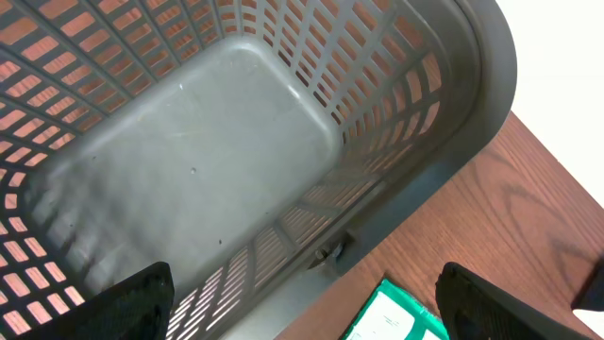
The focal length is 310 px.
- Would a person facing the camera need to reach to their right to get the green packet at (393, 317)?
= no
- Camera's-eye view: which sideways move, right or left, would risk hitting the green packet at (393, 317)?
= right
